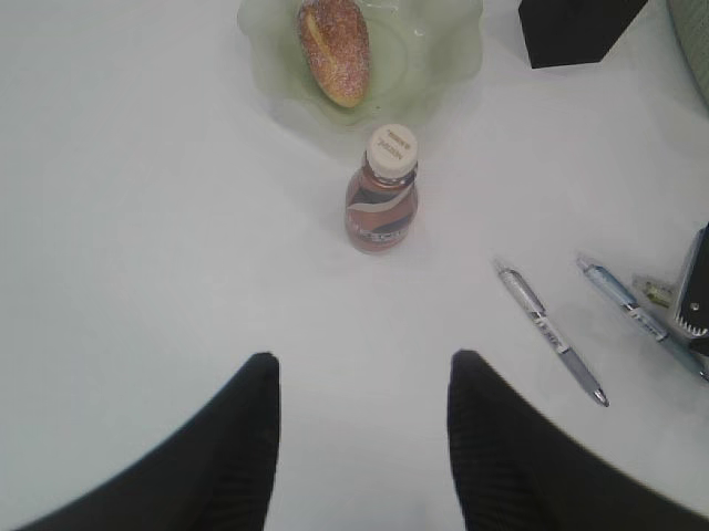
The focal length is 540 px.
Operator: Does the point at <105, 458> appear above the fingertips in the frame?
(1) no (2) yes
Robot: 1
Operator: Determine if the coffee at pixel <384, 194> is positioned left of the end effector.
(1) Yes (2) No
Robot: 2
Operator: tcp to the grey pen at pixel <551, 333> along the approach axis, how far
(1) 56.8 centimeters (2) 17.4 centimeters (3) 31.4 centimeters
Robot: 3
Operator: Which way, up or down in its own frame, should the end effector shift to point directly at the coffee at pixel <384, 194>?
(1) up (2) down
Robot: 2
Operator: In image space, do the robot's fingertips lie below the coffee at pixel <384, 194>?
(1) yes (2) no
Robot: 1
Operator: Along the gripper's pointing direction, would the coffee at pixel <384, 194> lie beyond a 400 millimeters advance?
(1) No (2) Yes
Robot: 1
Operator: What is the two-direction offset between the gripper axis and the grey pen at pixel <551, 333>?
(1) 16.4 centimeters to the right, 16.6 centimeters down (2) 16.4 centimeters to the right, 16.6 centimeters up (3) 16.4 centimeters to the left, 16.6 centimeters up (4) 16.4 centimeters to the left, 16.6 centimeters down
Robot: 1
